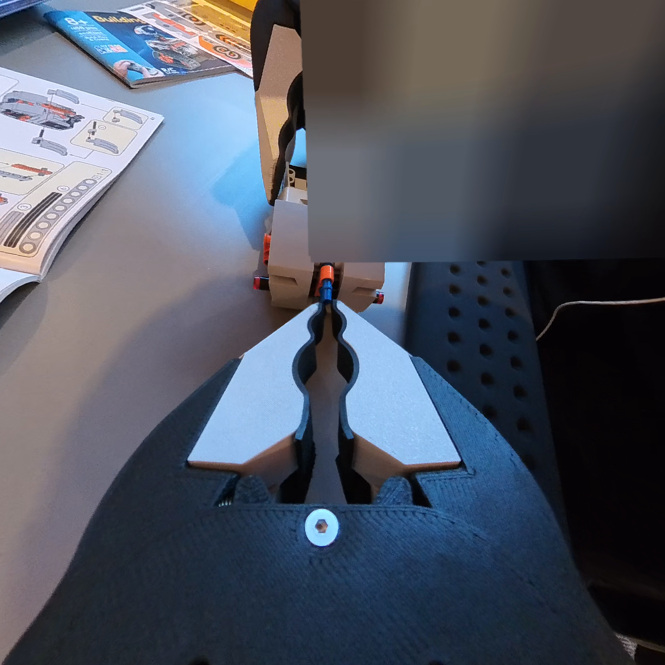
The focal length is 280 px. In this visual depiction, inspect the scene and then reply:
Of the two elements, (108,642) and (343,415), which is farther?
(343,415)

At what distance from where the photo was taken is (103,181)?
194 millimetres

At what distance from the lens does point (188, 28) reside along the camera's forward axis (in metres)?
0.331

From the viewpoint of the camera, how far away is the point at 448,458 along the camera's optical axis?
0.214 feet

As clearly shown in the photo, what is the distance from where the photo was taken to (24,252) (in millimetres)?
155

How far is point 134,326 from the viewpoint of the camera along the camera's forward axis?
159 millimetres

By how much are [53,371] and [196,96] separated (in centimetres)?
28.5

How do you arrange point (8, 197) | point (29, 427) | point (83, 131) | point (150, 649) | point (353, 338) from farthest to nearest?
point (83, 131) → point (8, 197) → point (29, 427) → point (353, 338) → point (150, 649)

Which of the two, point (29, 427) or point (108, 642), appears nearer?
point (108, 642)

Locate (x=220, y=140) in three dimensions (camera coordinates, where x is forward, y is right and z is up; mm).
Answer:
(255, -101, 173)

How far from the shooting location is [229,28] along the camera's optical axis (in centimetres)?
36.0

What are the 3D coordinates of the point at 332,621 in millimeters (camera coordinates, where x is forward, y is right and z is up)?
(41, 0, -41)

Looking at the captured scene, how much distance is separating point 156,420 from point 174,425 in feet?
0.278

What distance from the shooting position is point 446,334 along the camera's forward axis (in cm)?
18.9

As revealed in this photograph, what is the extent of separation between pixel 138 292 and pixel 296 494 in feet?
0.480

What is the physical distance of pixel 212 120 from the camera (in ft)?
0.868

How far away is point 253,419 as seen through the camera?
7.5cm

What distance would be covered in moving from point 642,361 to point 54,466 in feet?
1.036

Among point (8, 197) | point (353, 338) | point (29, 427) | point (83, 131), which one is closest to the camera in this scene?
point (353, 338)

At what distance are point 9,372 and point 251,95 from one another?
0.328 meters

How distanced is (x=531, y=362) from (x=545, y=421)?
0.131 ft

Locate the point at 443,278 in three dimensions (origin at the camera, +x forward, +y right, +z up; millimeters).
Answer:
(214, 84, 40)

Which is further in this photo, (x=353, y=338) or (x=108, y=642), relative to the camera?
(x=353, y=338)
